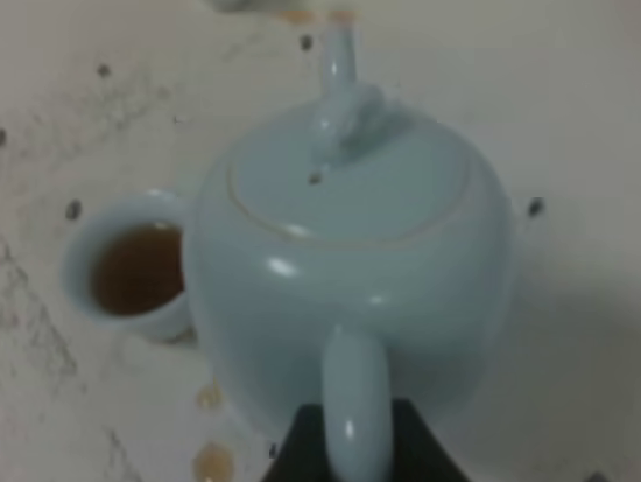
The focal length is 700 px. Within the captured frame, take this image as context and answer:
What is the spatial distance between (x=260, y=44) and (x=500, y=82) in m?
0.126

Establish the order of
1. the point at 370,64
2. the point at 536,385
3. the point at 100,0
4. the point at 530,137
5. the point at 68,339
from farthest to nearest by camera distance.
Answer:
the point at 100,0, the point at 370,64, the point at 530,137, the point at 68,339, the point at 536,385

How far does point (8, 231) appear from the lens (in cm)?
32.5

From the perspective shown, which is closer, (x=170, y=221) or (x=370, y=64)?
(x=170, y=221)

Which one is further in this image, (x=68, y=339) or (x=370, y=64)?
(x=370, y=64)

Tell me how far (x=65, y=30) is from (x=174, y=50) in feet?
0.240

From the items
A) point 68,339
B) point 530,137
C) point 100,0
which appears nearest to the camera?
point 68,339

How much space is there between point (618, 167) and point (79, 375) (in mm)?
238

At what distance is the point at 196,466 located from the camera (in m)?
0.249

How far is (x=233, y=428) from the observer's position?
0.256 metres

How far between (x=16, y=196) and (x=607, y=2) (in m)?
0.308

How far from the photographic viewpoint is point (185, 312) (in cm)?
25.3

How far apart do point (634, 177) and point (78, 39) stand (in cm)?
29.9

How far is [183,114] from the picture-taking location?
352 mm

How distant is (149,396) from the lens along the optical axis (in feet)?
0.878

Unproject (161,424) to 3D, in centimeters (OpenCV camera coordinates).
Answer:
(-5.9, 6.8, 26.0)

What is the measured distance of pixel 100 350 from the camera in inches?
11.11

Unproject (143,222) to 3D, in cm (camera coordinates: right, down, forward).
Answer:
(-6.8, -0.7, 27.0)

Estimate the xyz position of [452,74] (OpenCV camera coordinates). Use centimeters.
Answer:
(6.4, -8.1, 34.4)

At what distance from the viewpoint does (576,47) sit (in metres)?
0.348

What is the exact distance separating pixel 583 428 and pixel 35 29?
35.8 cm

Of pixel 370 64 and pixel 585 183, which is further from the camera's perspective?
pixel 370 64

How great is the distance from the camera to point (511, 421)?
245mm
